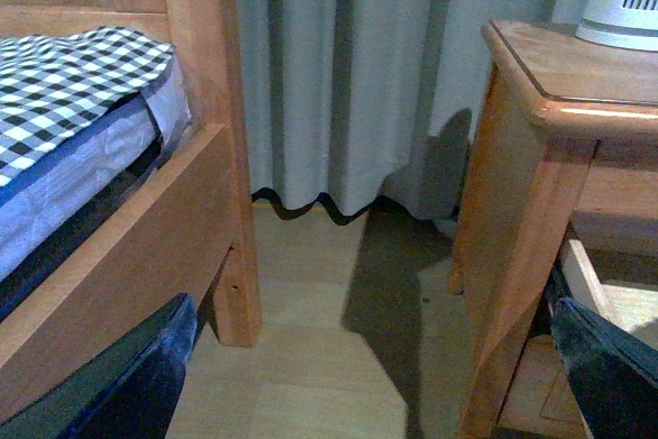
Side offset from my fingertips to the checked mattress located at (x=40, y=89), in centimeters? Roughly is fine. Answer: Left by 22 cm.
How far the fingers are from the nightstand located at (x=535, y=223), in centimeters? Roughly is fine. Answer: 33 cm.
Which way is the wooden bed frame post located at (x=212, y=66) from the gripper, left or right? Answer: Left.
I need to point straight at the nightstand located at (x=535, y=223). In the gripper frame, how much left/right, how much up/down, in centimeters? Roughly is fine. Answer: Right by 17 cm, down by 13 cm.
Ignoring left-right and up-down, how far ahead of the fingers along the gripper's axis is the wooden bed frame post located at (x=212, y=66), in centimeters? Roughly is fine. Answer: 42 cm.
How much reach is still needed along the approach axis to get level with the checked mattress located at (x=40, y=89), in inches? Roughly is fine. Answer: 10 in.
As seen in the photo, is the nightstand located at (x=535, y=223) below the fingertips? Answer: No.
